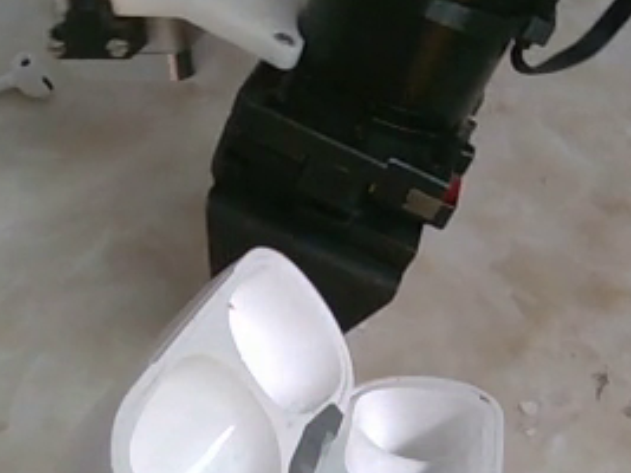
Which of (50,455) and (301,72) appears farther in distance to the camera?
(50,455)

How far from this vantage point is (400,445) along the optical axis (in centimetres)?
11.2

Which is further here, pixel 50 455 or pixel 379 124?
pixel 50 455

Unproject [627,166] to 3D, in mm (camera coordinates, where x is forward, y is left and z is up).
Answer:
(491, -166, 37)

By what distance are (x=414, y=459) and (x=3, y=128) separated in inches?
12.87

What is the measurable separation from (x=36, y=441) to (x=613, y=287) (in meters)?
0.256

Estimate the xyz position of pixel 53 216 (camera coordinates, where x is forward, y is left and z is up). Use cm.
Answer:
(36.6, 10.1, 0.7)

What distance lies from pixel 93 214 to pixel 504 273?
0.174m

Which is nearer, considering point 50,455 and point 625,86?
point 50,455

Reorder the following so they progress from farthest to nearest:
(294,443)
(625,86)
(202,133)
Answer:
(625,86) > (202,133) > (294,443)

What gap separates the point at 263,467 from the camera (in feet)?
0.293

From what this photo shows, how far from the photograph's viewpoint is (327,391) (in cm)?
11.1

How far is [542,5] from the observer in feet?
0.824

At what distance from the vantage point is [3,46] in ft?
1.438

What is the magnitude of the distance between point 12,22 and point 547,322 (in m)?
0.284

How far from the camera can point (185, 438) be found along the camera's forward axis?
8.4 cm

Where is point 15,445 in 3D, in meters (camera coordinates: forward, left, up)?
(0.288, 0.093, -0.065)

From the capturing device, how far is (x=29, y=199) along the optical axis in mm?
370

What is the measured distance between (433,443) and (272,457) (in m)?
0.028

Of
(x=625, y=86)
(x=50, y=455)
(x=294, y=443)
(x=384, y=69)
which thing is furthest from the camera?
(x=625, y=86)

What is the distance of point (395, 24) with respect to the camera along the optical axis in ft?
0.798

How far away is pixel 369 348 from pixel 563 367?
8.2cm

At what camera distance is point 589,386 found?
36.3cm
